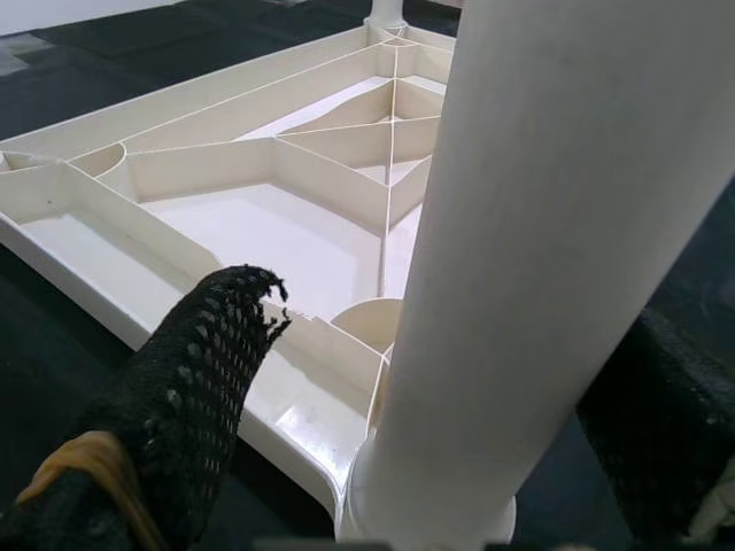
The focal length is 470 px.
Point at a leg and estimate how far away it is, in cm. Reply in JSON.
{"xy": [550, 251], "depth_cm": 5.7}
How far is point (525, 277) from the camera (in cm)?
5.9
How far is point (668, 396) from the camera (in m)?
0.063
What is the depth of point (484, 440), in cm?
7.6
